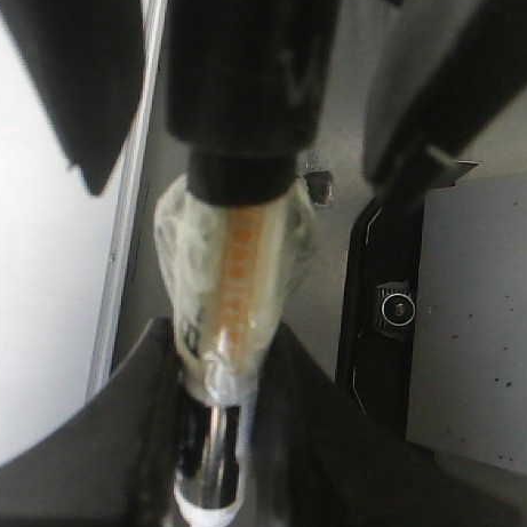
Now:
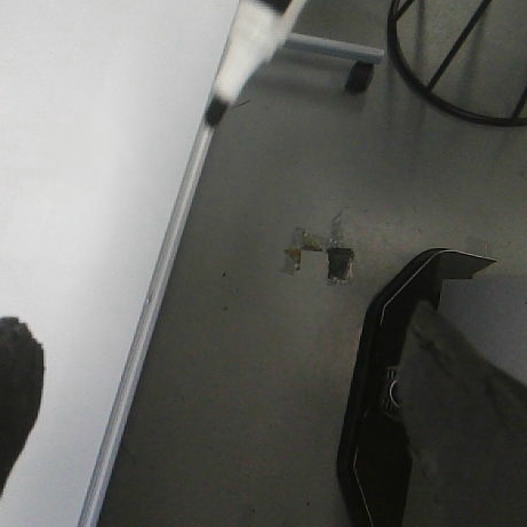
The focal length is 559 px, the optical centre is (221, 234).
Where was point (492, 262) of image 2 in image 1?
[474, 165]
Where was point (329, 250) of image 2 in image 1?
[307, 176]
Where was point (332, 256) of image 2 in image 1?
[310, 181]
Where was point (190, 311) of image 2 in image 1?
hidden
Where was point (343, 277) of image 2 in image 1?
[324, 201]
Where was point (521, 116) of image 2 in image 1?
hidden
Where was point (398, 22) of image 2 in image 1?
out of view
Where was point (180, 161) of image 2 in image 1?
hidden
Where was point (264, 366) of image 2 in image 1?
hidden
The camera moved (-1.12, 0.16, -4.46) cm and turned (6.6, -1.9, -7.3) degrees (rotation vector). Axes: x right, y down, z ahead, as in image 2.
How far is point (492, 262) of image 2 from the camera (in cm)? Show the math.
Match in image 1: (474, 165)
Lens distortion: small
With the camera's turn undone = (474, 165) rotated by (-6.6, 1.9, 7.3) degrees = (498, 263)
Disparity in x = 498 − 492 = 6 px, too small to triangulate
Estimated depth ≈ 93.9 cm
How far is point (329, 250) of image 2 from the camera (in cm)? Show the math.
Match in image 1: (307, 176)
Lens distortion: small
With the camera's turn undone = (307, 176) rotated by (-6.6, 1.9, 7.3) degrees = (328, 253)
Disparity in y = 253 − 250 = 3 px, too small to triangulate
Estimated depth ≈ 110.5 cm
